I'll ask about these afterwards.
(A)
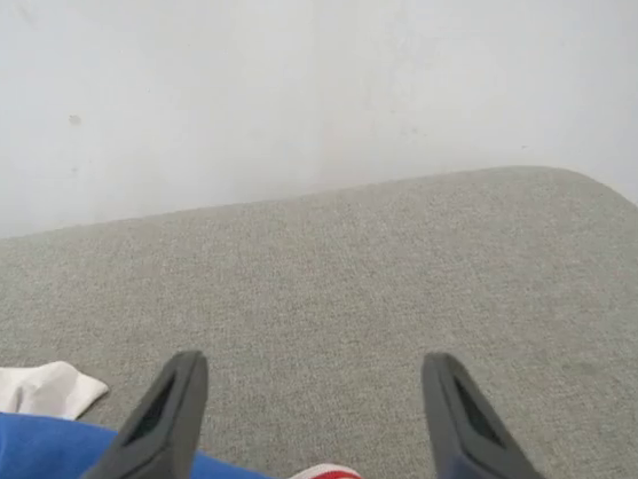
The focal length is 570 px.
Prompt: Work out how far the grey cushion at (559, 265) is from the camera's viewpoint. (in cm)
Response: 36.2 cm

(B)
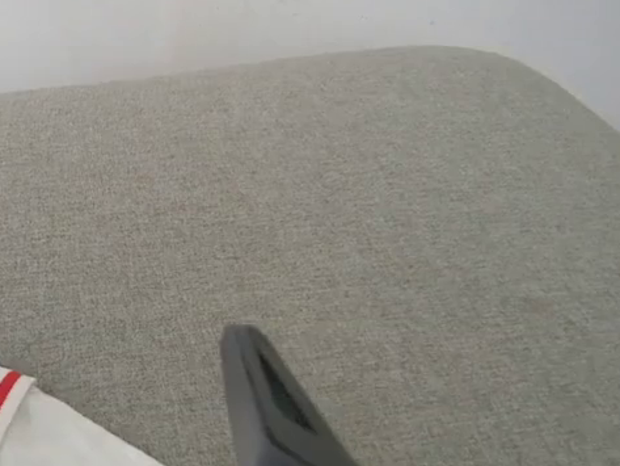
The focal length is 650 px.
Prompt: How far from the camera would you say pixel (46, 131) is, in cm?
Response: 35.1 cm

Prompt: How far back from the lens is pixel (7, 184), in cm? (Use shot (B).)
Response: 30.4 cm

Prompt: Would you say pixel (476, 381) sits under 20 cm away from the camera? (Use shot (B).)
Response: no

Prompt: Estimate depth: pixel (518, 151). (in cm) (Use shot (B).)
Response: 39.2 cm

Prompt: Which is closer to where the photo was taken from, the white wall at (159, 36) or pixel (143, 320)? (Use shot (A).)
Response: pixel (143, 320)

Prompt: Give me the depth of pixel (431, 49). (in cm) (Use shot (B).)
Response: 50.3 cm

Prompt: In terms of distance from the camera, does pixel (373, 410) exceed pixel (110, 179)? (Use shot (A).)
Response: no

